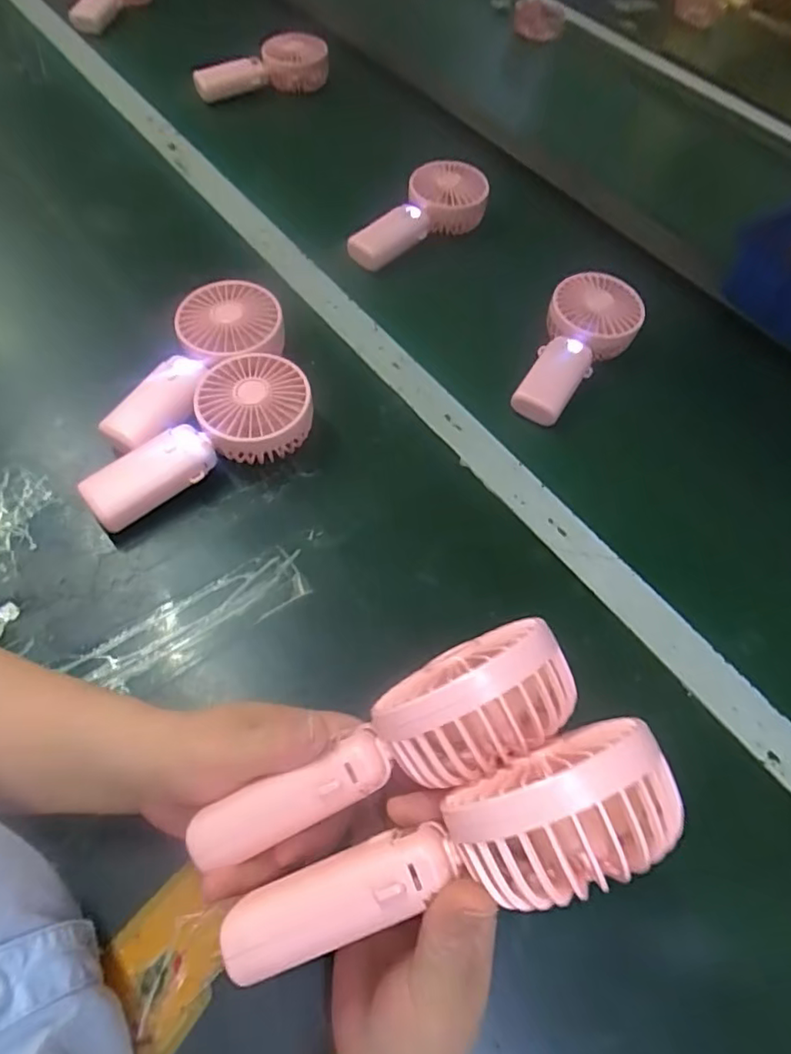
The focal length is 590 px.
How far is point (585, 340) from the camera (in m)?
0.529
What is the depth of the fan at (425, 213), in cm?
65.4
